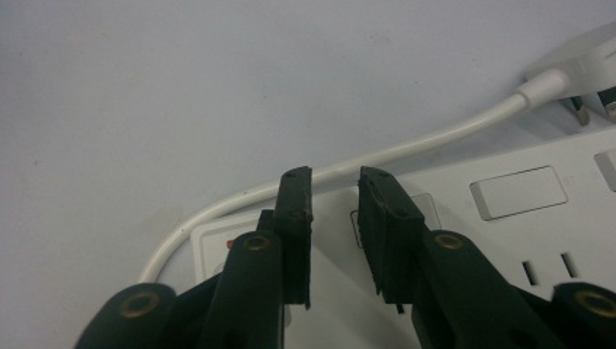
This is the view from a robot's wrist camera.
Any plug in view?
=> Yes.
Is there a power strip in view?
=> Yes.
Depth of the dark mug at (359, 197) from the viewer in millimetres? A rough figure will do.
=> Not visible.
